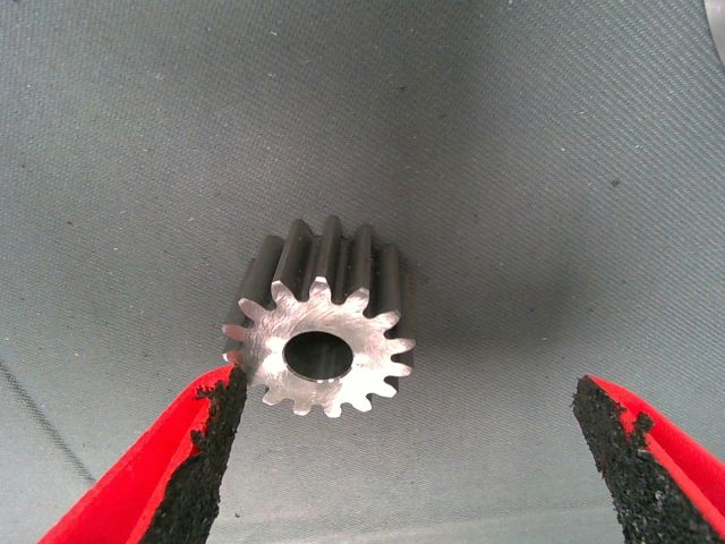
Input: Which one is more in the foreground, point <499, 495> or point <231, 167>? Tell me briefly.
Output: point <231, 167>
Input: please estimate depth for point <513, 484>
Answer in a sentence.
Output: Its depth is about 16.9cm.
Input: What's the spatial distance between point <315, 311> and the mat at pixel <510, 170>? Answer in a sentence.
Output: It's about 5.3cm.
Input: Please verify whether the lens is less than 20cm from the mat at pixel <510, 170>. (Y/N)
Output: Y.
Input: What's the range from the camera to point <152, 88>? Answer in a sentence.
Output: Point <152, 88> sits about 8.4cm away.
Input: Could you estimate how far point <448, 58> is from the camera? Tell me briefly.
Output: Roughly 8.4cm.
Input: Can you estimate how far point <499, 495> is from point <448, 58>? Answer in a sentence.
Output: It's about 16.0cm.
